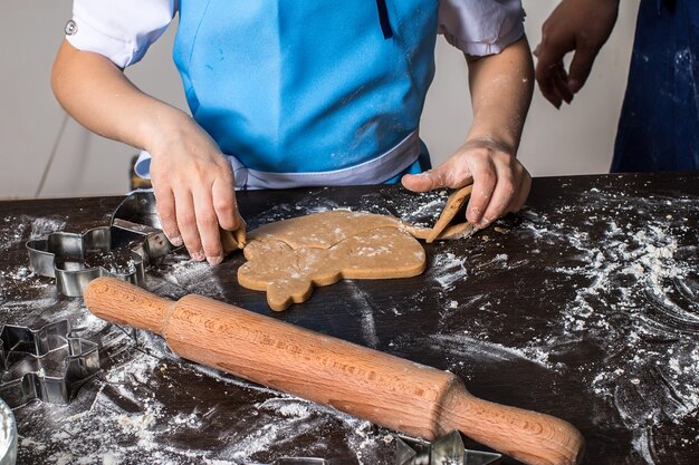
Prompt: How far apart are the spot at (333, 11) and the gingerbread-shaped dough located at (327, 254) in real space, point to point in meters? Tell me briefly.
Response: They're about 0.269 meters apart.

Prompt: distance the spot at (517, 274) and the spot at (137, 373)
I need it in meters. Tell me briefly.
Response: Straight line: 0.361 meters.

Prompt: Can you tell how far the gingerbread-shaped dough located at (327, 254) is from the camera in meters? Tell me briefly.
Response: It's about 1.188 meters away.

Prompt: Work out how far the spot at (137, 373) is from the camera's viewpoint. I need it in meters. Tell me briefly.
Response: It's 1.042 meters away.

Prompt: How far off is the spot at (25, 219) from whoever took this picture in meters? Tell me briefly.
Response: Approximately 1.297 meters.

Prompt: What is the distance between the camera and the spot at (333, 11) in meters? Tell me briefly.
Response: Close to 1.296 meters.

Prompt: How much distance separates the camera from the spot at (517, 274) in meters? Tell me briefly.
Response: 1.170 meters from the camera.

